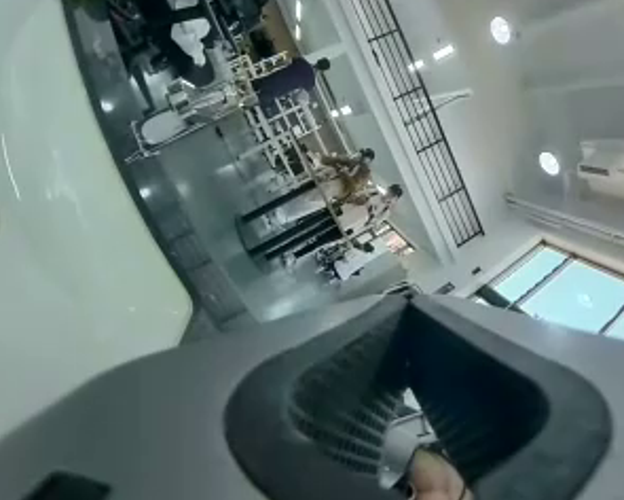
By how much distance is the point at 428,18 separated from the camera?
5.33m

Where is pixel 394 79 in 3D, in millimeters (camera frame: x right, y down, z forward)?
(1657, -3576, 5962)

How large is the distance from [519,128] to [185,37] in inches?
289.98

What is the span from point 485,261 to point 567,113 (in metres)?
3.70

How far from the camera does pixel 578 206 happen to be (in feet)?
16.81

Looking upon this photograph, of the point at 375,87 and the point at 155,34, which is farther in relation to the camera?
the point at 375,87

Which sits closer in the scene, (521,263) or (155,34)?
(155,34)

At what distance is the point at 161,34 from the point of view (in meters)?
1.24

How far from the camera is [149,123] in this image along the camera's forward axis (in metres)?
0.42

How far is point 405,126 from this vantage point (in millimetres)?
6187

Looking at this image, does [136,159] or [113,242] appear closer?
[113,242]

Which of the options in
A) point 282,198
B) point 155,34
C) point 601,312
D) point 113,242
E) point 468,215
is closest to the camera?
point 113,242

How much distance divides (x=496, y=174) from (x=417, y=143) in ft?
7.03

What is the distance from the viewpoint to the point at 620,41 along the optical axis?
2.75 meters

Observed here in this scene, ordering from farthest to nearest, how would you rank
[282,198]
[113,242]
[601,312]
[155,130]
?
[601,312] → [282,198] → [155,130] → [113,242]

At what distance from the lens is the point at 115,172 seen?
0.38 metres

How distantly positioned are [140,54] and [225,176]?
1.76 meters

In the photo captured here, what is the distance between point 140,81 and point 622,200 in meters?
7.33

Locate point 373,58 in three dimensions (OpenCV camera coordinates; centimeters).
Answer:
(111.6, -385.2, 562.7)

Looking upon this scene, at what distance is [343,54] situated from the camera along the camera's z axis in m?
5.75

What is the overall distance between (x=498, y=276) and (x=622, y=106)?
13.800 ft

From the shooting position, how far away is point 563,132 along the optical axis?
5032 mm

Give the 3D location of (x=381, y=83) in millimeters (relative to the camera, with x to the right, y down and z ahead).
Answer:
(1332, -3356, 5818)
